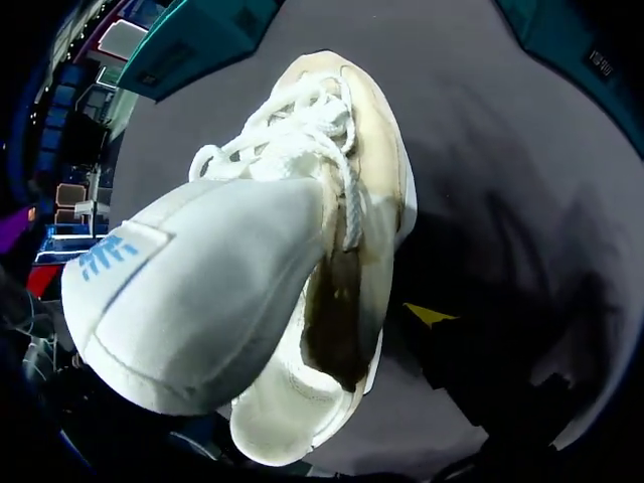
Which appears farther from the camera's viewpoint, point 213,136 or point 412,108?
point 213,136

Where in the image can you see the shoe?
(373, 202)

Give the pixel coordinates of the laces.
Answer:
[293,130]

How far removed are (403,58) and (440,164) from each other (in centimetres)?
11.5

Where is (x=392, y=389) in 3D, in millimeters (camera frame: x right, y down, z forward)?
(62, 147, 150)

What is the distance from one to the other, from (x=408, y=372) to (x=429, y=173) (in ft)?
0.550

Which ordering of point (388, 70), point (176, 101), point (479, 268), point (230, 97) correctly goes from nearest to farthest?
point (479, 268), point (388, 70), point (230, 97), point (176, 101)

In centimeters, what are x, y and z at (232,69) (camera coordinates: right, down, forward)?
(-13.8, -23.7, 22.4)

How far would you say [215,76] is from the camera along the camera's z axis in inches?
9.42

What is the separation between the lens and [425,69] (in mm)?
138

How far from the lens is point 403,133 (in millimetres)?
149

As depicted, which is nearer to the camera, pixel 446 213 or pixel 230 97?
pixel 446 213

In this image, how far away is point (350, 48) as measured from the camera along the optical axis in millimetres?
162

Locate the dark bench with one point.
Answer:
(523, 202)

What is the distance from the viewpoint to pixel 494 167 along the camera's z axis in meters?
0.123

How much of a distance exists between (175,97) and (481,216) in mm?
529

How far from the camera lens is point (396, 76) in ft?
0.486

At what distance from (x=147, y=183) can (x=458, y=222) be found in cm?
50.3

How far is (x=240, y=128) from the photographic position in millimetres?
210

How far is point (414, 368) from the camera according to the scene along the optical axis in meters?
0.145
